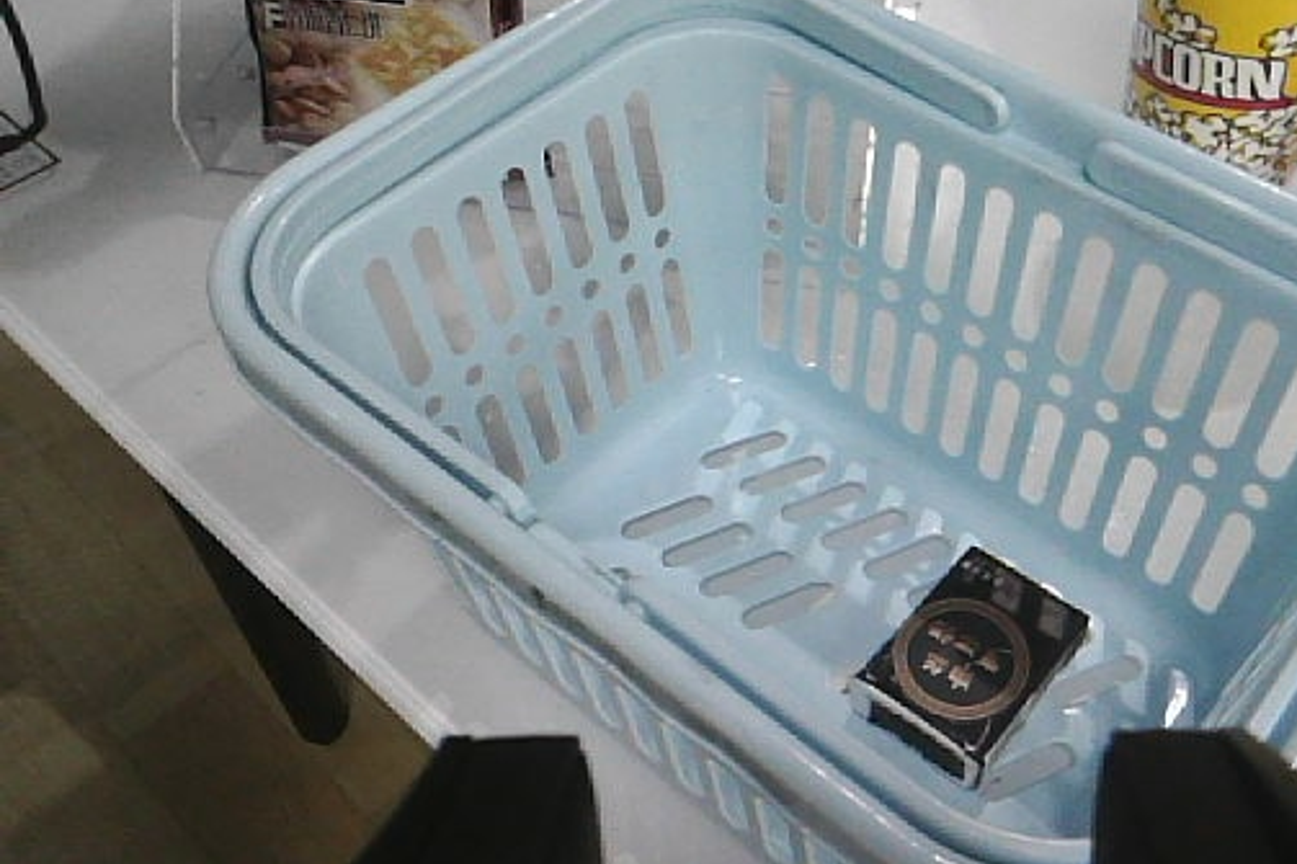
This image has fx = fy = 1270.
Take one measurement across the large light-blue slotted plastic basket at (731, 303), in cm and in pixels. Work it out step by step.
True size ≈ 26.4 cm
Edges: (593, 718), (1083, 106)
Apparent size = √((1083 − 593)² + (718 − 106)²) = 784 px
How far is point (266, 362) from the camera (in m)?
0.325
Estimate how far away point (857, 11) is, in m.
0.421
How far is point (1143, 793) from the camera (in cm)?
10.2
